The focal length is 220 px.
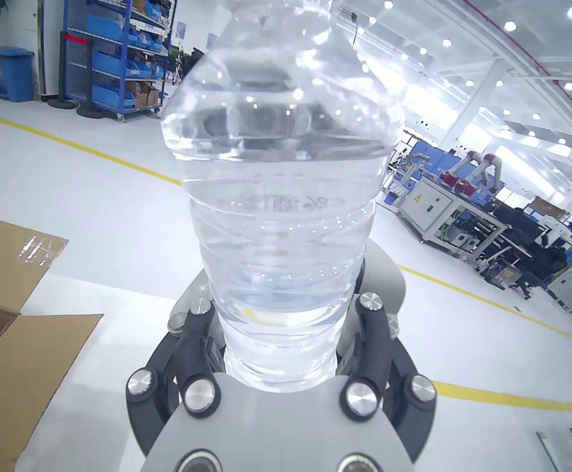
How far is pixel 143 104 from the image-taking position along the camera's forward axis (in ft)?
10.058

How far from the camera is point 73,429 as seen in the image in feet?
0.965

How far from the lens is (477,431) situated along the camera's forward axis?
4.009 ft

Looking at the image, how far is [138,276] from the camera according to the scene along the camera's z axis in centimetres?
121.9

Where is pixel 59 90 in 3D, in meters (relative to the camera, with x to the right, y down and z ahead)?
(-2.703, -1.890, 2.373)

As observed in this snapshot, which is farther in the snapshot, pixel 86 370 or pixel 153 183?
pixel 153 183

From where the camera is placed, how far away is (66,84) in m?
2.411

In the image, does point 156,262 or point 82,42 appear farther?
point 82,42

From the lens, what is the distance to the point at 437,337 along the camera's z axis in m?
1.780

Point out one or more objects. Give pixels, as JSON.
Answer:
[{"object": "clear plastic water bottle", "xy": [281, 179]}]

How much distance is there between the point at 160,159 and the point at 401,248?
10.629 feet

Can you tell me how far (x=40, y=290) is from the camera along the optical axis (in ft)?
1.375

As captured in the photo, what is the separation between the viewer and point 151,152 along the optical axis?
2398mm

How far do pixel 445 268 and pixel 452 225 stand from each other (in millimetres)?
1186

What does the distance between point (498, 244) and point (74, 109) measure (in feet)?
22.237

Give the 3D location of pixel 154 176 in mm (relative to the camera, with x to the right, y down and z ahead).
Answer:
(-1203, -624, 2042)

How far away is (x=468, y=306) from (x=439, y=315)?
0.756 metres
